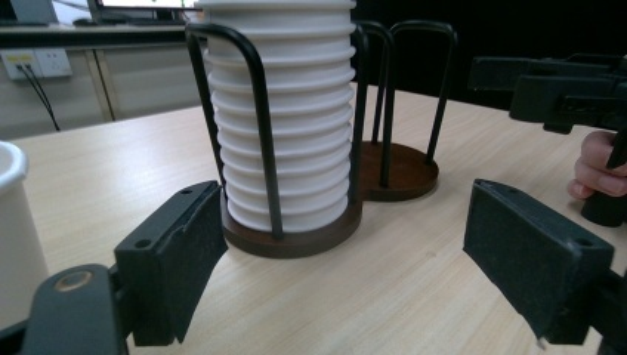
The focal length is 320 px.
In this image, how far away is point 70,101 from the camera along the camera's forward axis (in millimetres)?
1186

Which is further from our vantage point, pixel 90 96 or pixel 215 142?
pixel 90 96

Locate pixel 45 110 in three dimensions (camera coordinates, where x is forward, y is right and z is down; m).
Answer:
(1.144, -0.966, -0.243)

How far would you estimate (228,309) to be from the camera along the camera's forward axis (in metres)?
0.166

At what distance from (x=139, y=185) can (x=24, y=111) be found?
121.0cm

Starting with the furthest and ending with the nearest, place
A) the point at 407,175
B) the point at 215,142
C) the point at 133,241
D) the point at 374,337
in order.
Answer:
1. the point at 407,175
2. the point at 215,142
3. the point at 374,337
4. the point at 133,241

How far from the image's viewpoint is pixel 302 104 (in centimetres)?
16.7

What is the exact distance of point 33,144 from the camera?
1.206ft

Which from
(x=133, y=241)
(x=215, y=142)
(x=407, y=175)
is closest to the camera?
(x=133, y=241)

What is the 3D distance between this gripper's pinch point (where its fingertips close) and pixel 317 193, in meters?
0.081

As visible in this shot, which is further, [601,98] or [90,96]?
[90,96]

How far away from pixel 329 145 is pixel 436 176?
0.443 feet

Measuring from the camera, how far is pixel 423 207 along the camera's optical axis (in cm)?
25.2

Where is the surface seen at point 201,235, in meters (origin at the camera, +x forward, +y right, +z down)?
(0.084, -0.029, 0.015)

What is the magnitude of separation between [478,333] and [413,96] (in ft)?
1.615

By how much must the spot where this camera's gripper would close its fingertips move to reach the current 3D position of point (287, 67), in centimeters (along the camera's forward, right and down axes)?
(4.2, -2.2, -6.1)

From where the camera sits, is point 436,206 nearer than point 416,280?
No

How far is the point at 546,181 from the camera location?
0.960ft

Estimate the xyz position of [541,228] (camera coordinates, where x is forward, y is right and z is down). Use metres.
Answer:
(0.060, 0.043, 0.010)

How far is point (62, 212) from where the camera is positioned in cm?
24.4

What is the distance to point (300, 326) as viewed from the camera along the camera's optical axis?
0.517ft

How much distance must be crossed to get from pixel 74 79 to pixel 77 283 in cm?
144.6

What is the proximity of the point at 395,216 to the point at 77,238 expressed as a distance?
8.78 inches

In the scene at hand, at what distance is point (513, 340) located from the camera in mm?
150

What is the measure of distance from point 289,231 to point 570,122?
0.556 ft

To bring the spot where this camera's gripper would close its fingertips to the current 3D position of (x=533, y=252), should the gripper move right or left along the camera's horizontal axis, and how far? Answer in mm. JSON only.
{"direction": "right", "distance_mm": 33}

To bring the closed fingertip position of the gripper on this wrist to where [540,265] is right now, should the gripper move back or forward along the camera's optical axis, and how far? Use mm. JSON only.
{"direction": "back", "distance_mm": 53}
